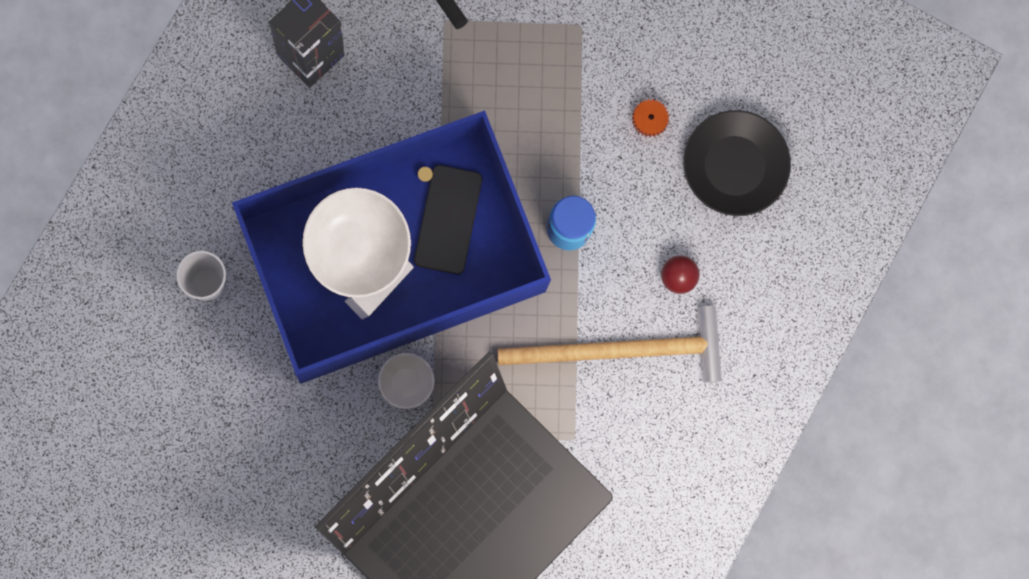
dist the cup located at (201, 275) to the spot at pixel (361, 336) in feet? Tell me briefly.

Estimated: 0.8 ft.

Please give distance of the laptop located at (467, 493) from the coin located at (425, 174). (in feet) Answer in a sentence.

The distance is about 1.5 ft.

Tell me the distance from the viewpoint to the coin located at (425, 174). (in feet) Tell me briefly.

9.9 ft, roughly.

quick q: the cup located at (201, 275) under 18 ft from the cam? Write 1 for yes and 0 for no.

1

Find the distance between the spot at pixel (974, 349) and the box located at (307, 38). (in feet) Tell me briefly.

5.4 ft

